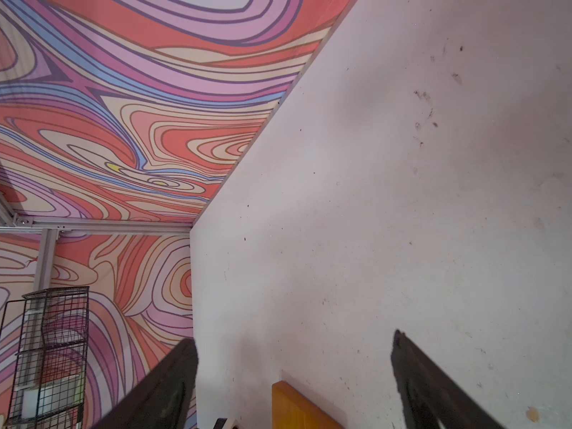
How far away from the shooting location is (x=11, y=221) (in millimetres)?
635

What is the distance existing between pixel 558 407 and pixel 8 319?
38.25 inches

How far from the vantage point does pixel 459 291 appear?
17.7 centimetres

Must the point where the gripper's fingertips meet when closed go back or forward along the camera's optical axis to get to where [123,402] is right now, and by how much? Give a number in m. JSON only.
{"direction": "back", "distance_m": 0.029}

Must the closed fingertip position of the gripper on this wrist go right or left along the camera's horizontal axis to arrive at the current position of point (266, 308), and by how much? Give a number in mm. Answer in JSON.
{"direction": "left", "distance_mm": 33}

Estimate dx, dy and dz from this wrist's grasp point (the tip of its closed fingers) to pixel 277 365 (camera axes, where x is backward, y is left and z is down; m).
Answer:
(-0.276, 0.013, 0.168)

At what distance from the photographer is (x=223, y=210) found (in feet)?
1.98

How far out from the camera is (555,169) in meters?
0.14

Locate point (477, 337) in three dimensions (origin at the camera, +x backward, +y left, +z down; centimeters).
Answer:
(-16.6, -13.4, 8.0)

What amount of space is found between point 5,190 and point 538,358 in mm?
922

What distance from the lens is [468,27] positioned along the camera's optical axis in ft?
0.60

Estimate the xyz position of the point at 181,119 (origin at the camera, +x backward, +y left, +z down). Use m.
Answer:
(-0.463, 0.201, -0.171)

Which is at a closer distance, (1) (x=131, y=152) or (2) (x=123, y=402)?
(2) (x=123, y=402)

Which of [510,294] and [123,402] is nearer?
[123,402]

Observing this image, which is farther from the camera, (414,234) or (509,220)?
(414,234)

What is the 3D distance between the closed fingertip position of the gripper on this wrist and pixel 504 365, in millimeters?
158

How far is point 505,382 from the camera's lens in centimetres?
15.2

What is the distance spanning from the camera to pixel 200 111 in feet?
1.48

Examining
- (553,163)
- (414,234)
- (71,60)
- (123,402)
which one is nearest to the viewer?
(123,402)

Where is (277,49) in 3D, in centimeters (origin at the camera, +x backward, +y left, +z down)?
(-36.4, 1.2, -23.4)

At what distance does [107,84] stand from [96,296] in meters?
0.60

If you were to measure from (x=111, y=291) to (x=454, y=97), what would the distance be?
36.12 inches

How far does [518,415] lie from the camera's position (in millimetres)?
146

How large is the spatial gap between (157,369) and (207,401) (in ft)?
2.29

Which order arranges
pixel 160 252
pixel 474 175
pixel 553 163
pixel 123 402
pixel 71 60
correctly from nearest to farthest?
pixel 123 402 → pixel 553 163 → pixel 474 175 → pixel 71 60 → pixel 160 252

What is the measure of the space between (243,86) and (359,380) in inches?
16.92

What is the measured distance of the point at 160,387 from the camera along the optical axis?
71 millimetres
